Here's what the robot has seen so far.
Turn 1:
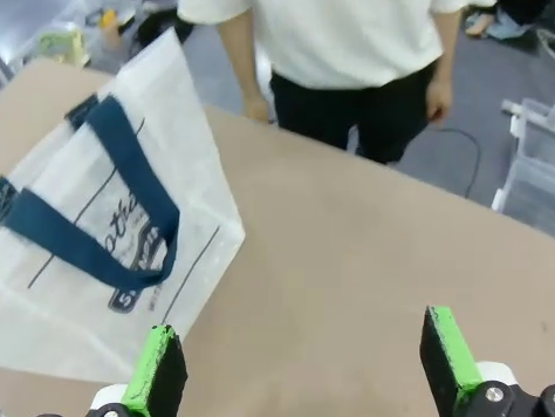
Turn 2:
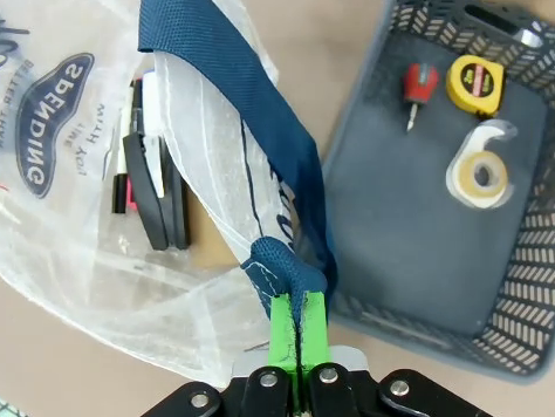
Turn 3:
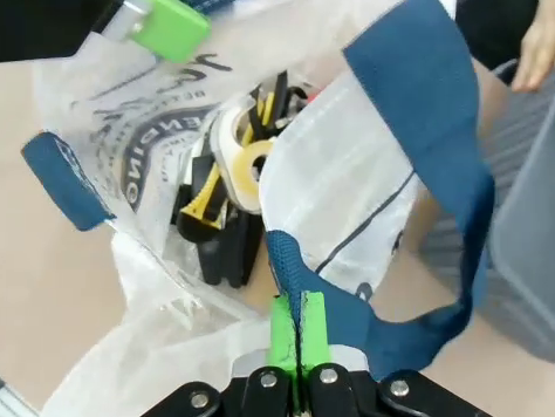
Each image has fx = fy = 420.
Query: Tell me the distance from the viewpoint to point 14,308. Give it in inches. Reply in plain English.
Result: Point 14,308 sits about 15.3 in away.
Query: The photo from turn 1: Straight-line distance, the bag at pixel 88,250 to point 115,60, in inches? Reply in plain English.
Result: That's roughly 83.0 in.
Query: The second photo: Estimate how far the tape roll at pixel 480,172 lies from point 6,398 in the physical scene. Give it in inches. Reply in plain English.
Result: Around 24.0 in, point to point.
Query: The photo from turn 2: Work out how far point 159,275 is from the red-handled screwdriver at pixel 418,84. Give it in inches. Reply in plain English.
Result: approx 12.6 in
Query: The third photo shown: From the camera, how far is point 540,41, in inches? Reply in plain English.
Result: Its depth is about 12.4 in.
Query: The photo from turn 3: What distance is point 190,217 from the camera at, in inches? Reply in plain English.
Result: I'd estimate 14.2 in.
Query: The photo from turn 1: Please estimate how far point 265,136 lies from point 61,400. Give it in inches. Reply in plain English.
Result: roughly 19.4 in
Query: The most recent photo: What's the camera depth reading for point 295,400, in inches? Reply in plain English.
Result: Approximately 4.2 in.
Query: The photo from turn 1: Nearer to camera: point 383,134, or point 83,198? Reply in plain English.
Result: That's point 83,198.
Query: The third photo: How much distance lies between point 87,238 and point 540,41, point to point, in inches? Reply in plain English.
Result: It comes to 18.6 in.
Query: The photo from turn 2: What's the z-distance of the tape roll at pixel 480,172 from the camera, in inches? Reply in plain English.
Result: Somewhere near 15.9 in.
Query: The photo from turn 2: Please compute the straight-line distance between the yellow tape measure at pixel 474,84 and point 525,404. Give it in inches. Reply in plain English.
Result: Somewhere around 13.8 in.
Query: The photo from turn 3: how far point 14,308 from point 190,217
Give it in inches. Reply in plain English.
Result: About 9.1 in, straight-line.
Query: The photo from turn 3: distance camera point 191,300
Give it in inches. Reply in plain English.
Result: I'd estimate 15.3 in.
